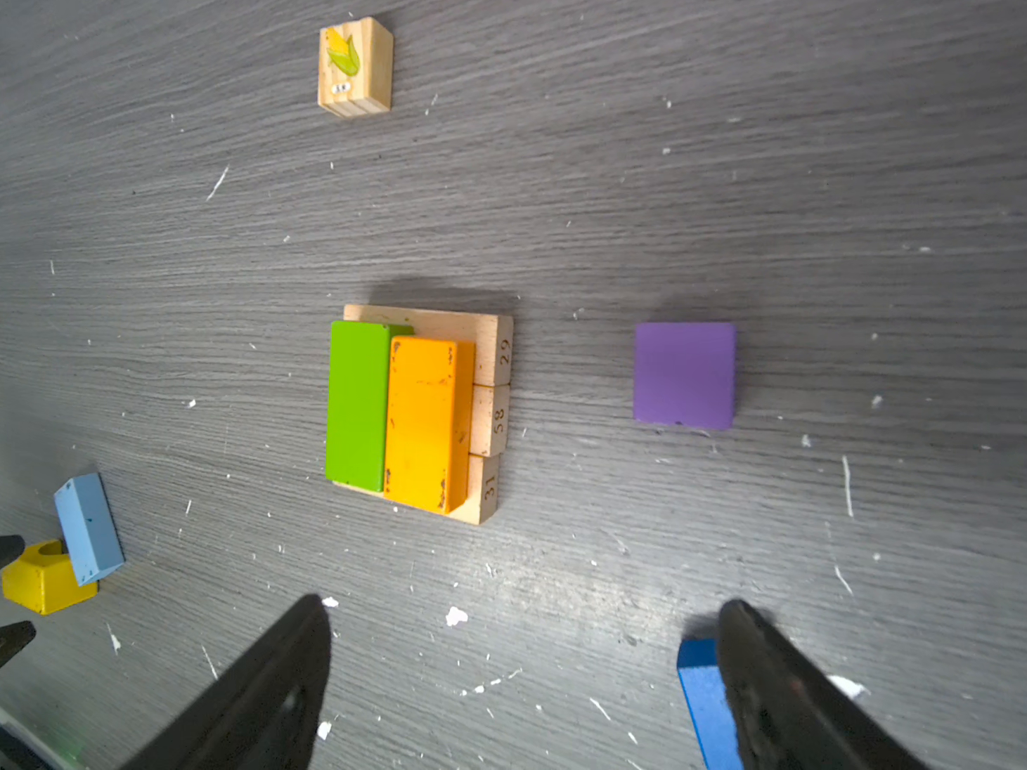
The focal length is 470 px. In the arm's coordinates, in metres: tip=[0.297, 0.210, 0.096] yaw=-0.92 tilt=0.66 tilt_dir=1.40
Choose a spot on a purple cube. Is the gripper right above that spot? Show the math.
Purple cube: pixel (685, 353)
Spot straight below the gripper: (627, 502)
Error right in the picture ≈ 0.022 m
Error up in the picture ≈ 0.051 m
Picture right, in the arm's axes = (cos(yaw), sin(yaw)) = (cos(-0.92), sin(-0.92)) = (0.606, -0.796)
Picture up, in the arm's axes = (-sin(yaw), cos(yaw)) = (0.796, 0.606)
Move = error right * picture right + error up * picture up = 0.022 * (0.606, -0.796) + 0.051 * (0.796, 0.606) = (0.054, 0.013) m
Goal = tip + move = (0.297, 0.210) + (0.054, 0.013) = (0.351, 0.223) m
Distance to move = sqrt(0.054^2 + 0.013^2) = 0.056 m
Lined up (within 0.02 m)? 0.056 >= 0.02, so no
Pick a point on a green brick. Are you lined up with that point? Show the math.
Green brick: pixel (361, 341)
Spot straight below the gripper: (627, 502)
Error right in the picture ≈ -0.092 m
Error up in the picture ≈ 0.055 m
Picture right, in the arm's axes = (cos(yaw), sin(yaw)) = (cos(-0.92), sin(-0.92)) = (0.606, -0.796)
Picture up, in the arm's axes = (-sin(yaw), cos(yaw)) = (0.796, 0.606)
Move = error right * picture right + error up * picture up = -0.092 * (0.606, -0.796) + 0.055 * (0.796, 0.606) = (-0.012, 0.107) m
Goal = tip + move = (0.297, 0.210) + (-0.012, 0.107) = (0.285, 0.317) m
Distance to move = sqrt((-0.012)^2 + 0.107^2) = 0.108 m
Lined up (within 0.02 m)? 0.108 >= 0.02, so no
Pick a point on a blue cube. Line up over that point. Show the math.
Blue cube: pixel (80, 501)
Spot straight below the gripper: (627, 502)
Error right in the picture ≈ -0.348 m
Error up in the picture ≈ -0.038 m
Picture right, in the arm's axes = (cos(yaw), sin(yaw)) = (cos(-0.92), sin(-0.92)) = (0.606, -0.796)
Picture up, in the arm's axes = (-sin(yaw), cos(yaw)) = (0.796, 0.606)
Move = error right * picture right + error up * picture up = -0.348 * (0.606, -0.796) + (-0.038) * (0.796, 0.606) = (-0.241, 0.254) m
Goal = tip + move = (0.297, 0.210) + (-0.241, 0.254) = (0.056, 0.464) m
Distance to move = sqrt((-0.241)^2 + 0.254^2) = 0.350 m
Lined up before moving (within 0.02 m)? 0.350 >= 0.02, so no
